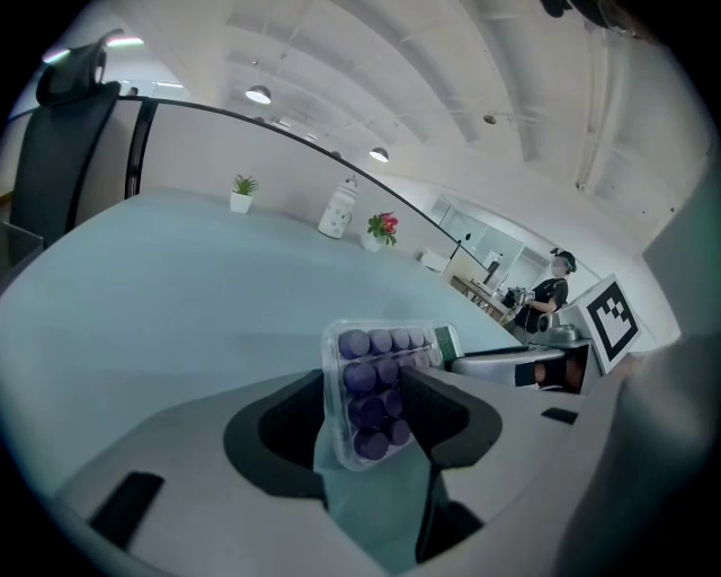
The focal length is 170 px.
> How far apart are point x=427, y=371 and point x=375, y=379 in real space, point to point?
roughly 3.1 cm
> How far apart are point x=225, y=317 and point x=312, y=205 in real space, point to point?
roughly 52.5 cm
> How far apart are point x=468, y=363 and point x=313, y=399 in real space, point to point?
roughly 12.6 cm
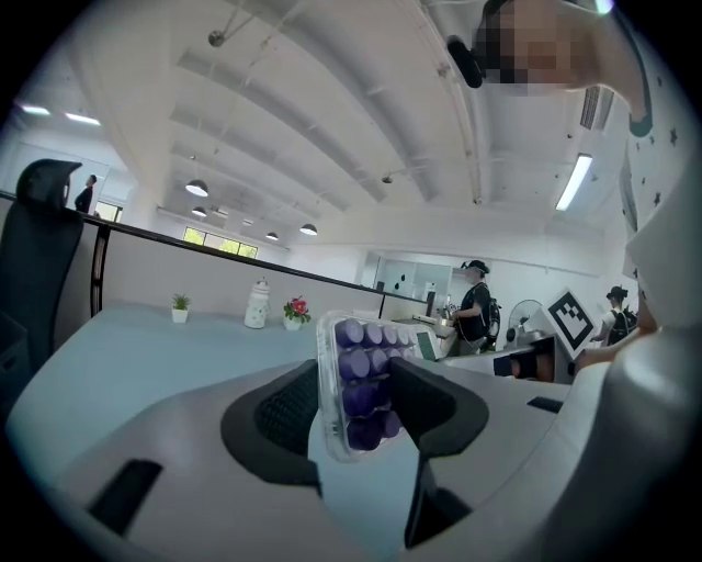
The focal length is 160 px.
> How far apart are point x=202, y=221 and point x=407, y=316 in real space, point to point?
roughly 641.3 cm
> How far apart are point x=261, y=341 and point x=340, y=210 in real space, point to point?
roughly 528.2 cm
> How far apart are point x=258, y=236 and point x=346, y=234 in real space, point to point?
roughly 328.0 cm
